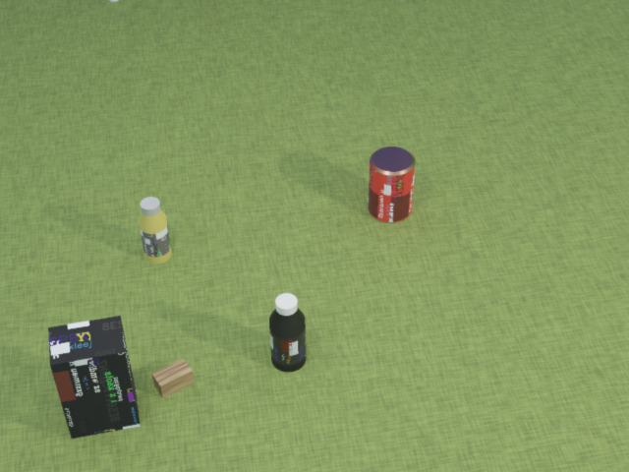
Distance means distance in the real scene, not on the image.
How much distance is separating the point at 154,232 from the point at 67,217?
0.213m

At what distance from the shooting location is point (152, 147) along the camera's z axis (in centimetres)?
185.9

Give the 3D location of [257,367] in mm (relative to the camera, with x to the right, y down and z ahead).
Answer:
(-82, 190, 1483)

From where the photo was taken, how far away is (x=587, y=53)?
2069 millimetres

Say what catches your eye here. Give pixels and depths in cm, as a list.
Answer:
- block (173, 378): 143.5 cm
- can (390, 184): 164.3 cm

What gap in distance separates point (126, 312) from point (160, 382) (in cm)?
17.6

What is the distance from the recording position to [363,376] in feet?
4.819

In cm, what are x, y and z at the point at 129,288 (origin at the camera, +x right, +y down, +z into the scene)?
(-29.0, 8.2, 160.1)

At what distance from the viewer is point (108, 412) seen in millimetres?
1373

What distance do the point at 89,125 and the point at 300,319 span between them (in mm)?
709

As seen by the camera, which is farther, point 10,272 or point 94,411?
point 10,272

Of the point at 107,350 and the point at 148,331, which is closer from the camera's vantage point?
the point at 107,350

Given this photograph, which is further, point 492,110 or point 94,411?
point 492,110

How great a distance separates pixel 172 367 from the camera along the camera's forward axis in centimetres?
144.9

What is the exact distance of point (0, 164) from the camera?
5.999 ft

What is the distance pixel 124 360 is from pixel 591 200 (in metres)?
0.865

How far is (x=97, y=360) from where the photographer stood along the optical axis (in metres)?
1.300

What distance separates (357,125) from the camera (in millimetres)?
1902
